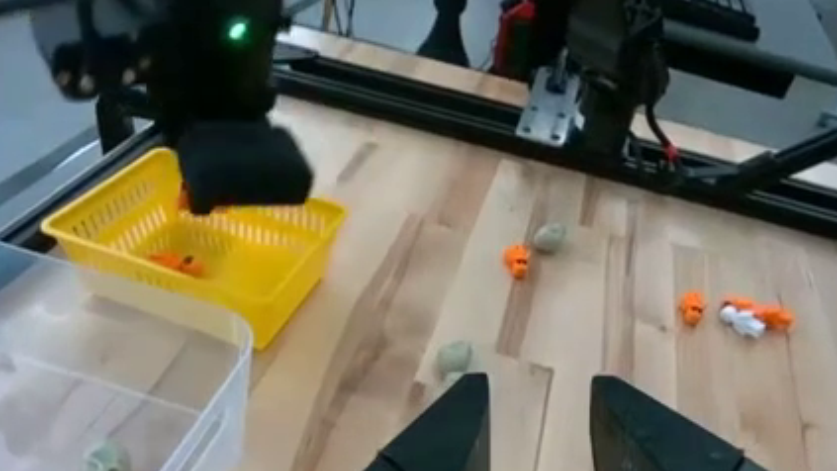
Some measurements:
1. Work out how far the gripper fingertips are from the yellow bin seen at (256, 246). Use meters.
0.405
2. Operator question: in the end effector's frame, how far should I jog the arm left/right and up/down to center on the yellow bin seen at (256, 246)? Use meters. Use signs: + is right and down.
-0.179, 0.074
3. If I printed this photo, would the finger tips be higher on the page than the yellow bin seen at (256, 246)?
no
